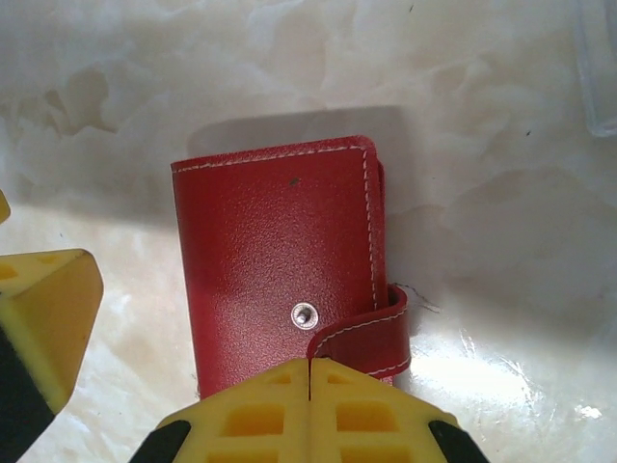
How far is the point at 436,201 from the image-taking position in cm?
11.6

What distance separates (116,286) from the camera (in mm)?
175

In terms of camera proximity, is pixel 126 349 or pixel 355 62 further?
pixel 126 349

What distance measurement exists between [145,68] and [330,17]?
0.08 metres

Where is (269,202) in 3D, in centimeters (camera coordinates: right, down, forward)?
(-1.1, -1.0, 10.8)

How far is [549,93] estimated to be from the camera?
100 mm

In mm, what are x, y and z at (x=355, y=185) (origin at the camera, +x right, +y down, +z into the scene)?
(13, -14, 103)

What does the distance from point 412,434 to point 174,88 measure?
0.14 metres

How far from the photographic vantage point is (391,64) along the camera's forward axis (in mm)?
114

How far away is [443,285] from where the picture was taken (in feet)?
0.39

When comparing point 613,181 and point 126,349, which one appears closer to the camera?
point 613,181

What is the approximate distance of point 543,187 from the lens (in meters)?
0.10

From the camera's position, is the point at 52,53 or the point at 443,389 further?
the point at 52,53

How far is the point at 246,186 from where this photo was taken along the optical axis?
0.11 meters

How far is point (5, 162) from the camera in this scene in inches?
7.54

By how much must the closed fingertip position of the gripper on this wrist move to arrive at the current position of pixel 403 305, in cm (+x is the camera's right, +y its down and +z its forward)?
(2.5, -1.6, 1.1)

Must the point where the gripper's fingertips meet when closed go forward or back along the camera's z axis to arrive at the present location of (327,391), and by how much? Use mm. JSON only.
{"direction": "back", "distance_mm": 19}

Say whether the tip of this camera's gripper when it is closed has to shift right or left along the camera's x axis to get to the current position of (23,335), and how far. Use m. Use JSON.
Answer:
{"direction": "left", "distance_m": 0.061}

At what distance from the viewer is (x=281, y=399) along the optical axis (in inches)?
2.80

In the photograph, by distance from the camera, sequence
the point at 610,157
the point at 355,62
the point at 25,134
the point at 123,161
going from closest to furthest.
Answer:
the point at 610,157, the point at 355,62, the point at 123,161, the point at 25,134

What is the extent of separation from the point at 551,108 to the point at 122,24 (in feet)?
0.51

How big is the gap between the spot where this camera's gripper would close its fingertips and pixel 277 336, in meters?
0.03

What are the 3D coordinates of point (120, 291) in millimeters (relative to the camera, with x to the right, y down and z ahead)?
(-88, 26, 175)

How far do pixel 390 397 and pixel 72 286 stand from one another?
0.08 m

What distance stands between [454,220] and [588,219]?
3.4cm

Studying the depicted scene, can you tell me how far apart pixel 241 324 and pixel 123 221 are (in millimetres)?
85

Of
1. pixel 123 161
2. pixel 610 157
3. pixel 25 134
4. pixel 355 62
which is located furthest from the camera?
pixel 25 134
